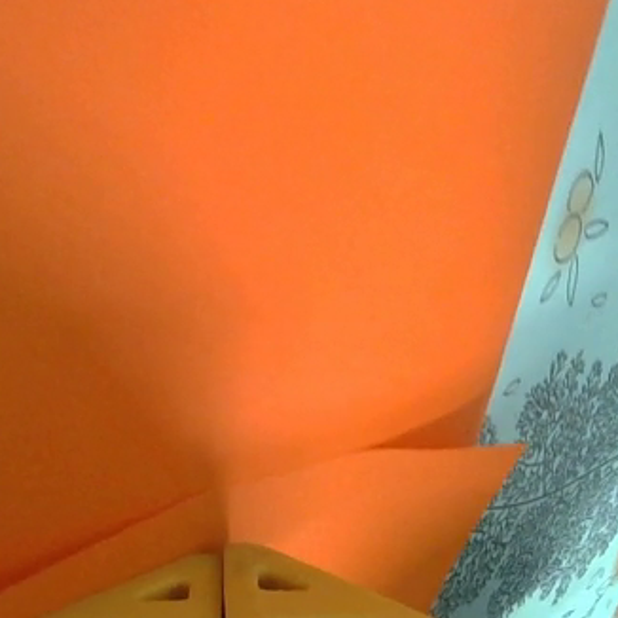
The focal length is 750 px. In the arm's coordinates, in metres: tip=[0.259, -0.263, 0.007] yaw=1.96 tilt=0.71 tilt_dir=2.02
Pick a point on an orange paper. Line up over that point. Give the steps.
Orange paper: at (249, 103)
Going straight down, the gripper lands at: (213, 578)
Error right in the image ≈ 0.005 m
Error up in the image ≈ 0.059 m
Image right, in the arm's axes = (cos(yaw), sin(yaw)) = (cos(1.96), sin(1.96)) = (-0.379, 0.925)
Image up, in the arm's axes = (-sin(yaw), cos(yaw)) = (-0.925, -0.379)
Move = error right × image right + error up × image up = 0.005 × (-0.379, 0.925) + 0.059 × (-0.925, -0.379) = (-0.056, -0.018) m
Target = tip + move = (0.259, -0.263) + (-0.056, -0.018) = (0.203, -0.281) m
Length of the move = √((-0.056)² + (-0.018)²) = 0.059 m
Lined up before moving (within 0.02 m)? 0.059 ≥ 0.02, so no
